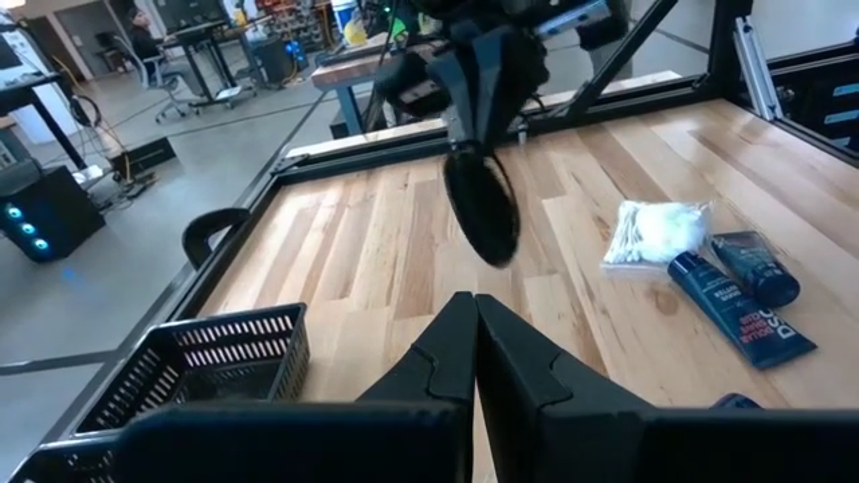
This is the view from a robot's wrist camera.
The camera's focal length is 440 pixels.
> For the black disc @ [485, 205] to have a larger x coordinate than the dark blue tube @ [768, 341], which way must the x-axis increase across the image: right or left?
Left.
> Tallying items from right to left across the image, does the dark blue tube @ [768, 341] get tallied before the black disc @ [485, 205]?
Yes.
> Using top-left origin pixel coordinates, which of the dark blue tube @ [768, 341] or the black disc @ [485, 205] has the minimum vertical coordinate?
The black disc.
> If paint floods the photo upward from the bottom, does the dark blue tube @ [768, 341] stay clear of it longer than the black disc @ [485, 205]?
No.
